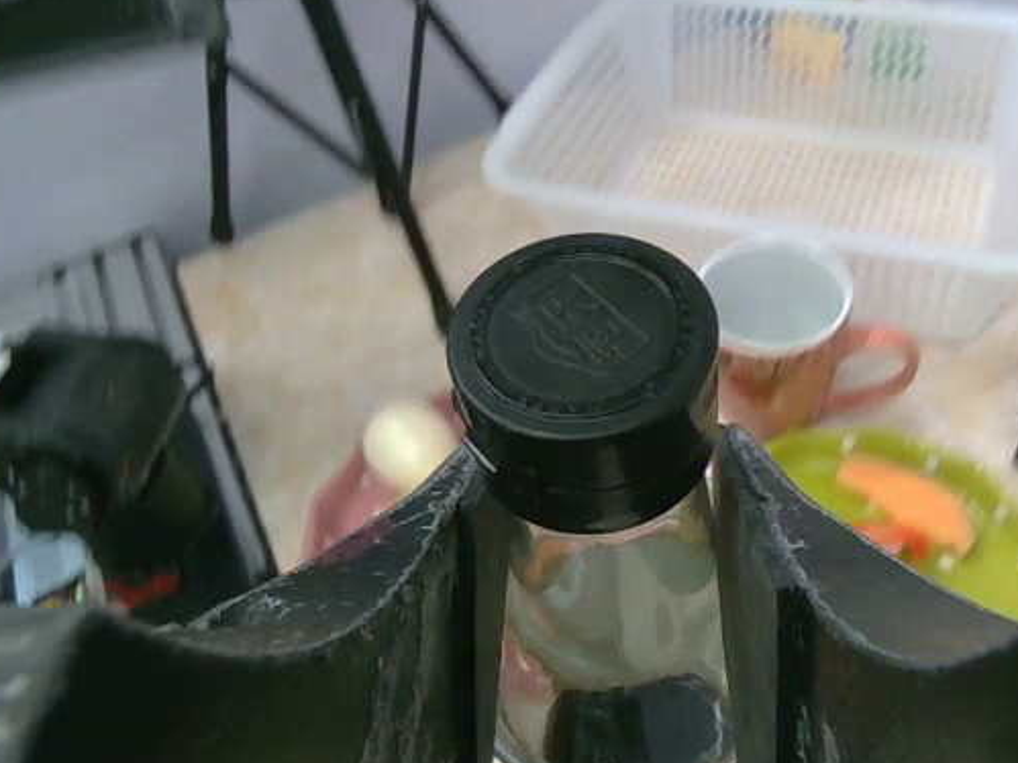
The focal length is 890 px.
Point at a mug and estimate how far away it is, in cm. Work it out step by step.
Pixel: (776, 282)
Edge pixels: (777, 239), (830, 413)
Apparent span = sqrt((830 - 777)^2 + (413 - 239)^2) = 182 px
True span ≈ 10.1 cm
Depth = focal length * true span / apparent span = 890 * 10.1 / 182 = 49.4 cm
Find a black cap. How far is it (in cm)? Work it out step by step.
Pixel: (584, 329)
Edge pixels: (582, 235), (582, 531)
Apparent span = 531 - 235 = 296 px
True span ≈ 3.6 cm
Depth = focal length * true span / apparent span = 890 * 3.6 / 296 = 10.8 cm
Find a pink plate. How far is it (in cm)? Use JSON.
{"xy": [355, 496], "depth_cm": 50.0}
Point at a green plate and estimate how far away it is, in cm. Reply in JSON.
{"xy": [1010, 578], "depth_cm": 43.2}
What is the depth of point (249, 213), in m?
0.713
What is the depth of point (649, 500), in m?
0.105
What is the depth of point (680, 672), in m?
0.136
